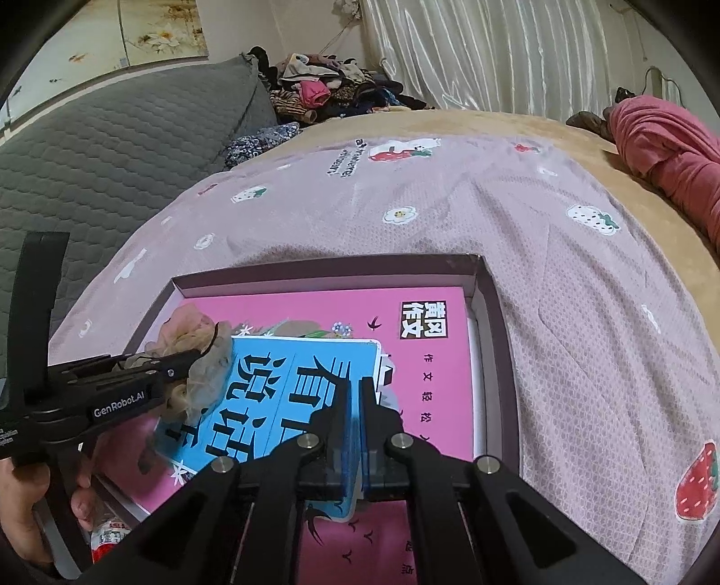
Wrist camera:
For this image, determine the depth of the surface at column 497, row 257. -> 20.7cm
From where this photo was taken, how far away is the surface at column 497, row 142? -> 44.6cm
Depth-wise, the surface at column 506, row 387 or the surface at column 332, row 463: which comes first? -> The surface at column 332, row 463
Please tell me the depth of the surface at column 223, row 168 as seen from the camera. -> 89.3cm
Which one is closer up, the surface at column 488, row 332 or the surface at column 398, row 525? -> The surface at column 398, row 525
